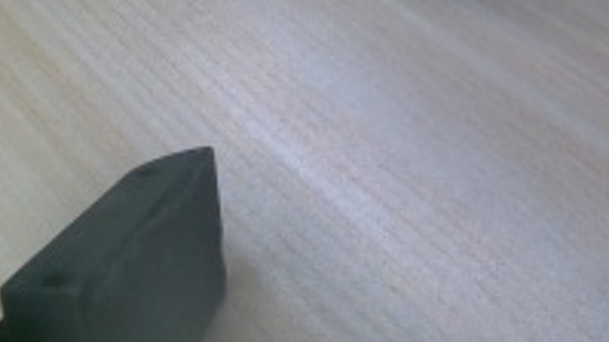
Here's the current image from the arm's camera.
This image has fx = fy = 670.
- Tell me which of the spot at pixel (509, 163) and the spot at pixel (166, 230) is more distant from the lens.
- the spot at pixel (509, 163)
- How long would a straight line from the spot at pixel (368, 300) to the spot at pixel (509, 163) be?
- 3.3 centimeters
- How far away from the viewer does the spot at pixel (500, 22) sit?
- 12.2 centimeters
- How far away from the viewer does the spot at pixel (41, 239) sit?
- 11.6 centimeters
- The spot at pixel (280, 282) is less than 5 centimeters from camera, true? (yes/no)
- no
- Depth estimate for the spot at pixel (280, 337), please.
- 10.2 centimeters
